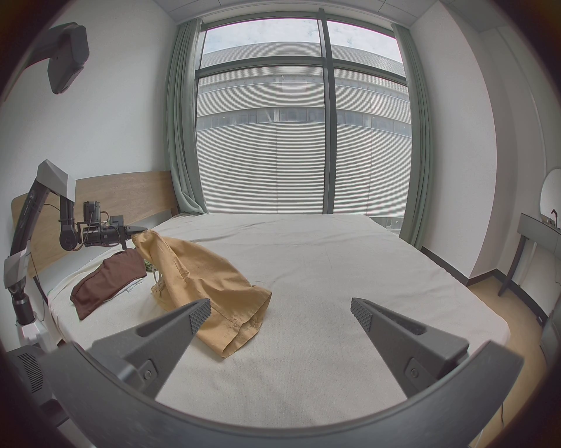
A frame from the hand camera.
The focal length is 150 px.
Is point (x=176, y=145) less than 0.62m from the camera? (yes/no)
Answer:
No.
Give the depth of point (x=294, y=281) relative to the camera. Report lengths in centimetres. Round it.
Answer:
52cm from the camera.
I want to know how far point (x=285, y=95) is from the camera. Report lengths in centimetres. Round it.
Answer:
126cm or so.
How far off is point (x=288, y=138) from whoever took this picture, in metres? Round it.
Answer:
Looks like 1.39m.
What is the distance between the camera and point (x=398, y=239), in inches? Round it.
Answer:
Estimated at 33in.
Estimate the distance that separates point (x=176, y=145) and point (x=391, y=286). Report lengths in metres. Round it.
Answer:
Around 1.89m, point to point.
